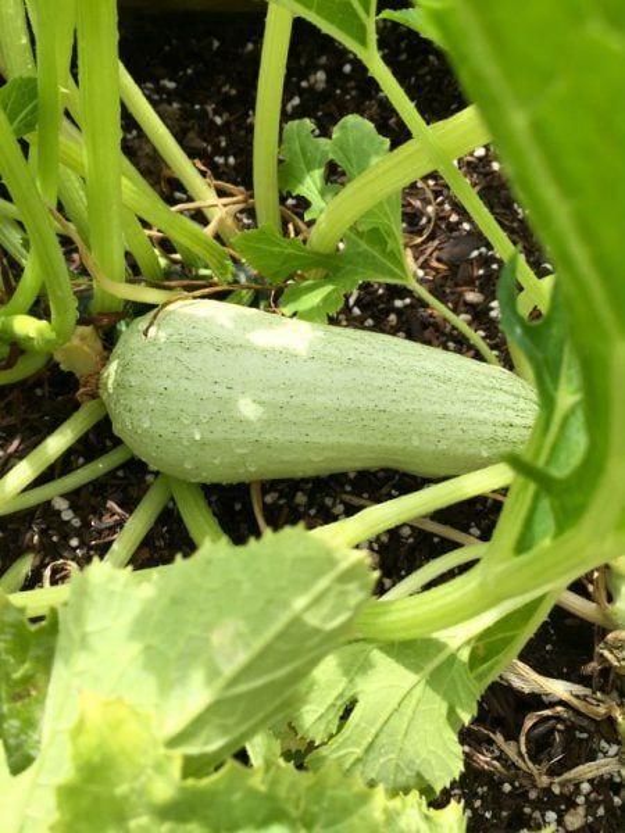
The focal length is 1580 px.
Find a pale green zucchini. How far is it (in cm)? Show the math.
Position in the image: (304, 400)
Edge pixels: (100, 383), (534, 417)
Size in the image = √((534 − 100)² + (417 − 383)²) = 435 px
Actual size ≈ 18.7 cm
Distance = focal length × actual size ÷ size in the image = 1580 × 18.7 ÷ 435 = 67.9 cm
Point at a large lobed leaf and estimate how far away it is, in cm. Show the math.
Position in the image: (390, 712)
Edge pixels: (295, 714), (474, 710)
Size in the image = √((474 − 295)² + (714 − 710)²) = 179 px
Actual size ≈ 7.1 cm
Distance = focal length × actual size ÷ size in the image = 1580 × 7.1 ÷ 179 = 62.7 cm
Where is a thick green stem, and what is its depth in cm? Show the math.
Position in the image: (454, 178)
Edge pixels: (371, 59), (546, 306)
Size in the image = √((546 − 371)² + (306 − 59)²) = 303 px
Actual size ≈ 11.7 cm
Distance = focal length × actual size ÷ size in the image = 1580 × 11.7 ÷ 303 = 61.0 cm
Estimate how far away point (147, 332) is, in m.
0.682
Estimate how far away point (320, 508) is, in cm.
74.7
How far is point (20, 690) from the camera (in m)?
0.545
